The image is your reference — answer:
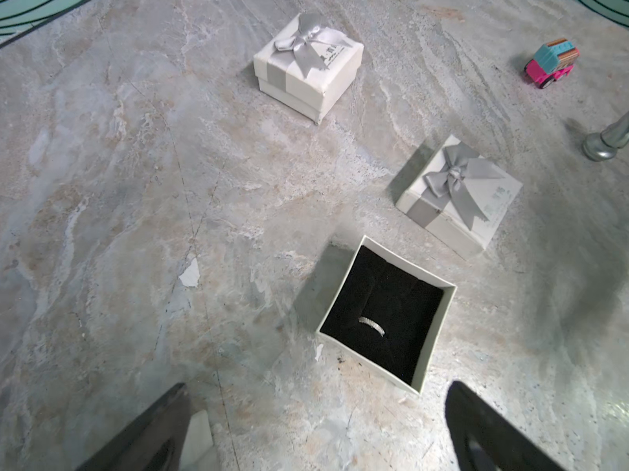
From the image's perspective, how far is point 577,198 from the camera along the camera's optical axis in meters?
0.247

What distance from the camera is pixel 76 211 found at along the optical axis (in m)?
0.223

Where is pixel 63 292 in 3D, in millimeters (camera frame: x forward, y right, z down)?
(201, -188, 40)

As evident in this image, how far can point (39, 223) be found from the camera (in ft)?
0.715

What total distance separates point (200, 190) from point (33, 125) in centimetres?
17.2

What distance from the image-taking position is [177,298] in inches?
7.95

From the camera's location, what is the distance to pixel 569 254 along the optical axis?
0.747 feet

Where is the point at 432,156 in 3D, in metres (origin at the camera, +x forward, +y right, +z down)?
(0.230, 0.103, -0.064)

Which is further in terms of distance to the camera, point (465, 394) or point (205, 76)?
point (205, 76)

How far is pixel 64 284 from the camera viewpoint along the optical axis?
0.203 m

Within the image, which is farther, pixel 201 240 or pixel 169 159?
pixel 169 159

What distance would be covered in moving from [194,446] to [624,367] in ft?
1.046

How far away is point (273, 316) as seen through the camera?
20.0 centimetres

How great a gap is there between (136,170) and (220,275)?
0.400ft

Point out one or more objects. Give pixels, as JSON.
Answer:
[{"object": "open box", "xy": [437, 338]}]

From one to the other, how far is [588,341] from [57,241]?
427 millimetres

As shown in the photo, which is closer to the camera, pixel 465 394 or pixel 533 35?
pixel 465 394

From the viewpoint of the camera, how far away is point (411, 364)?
0.180m
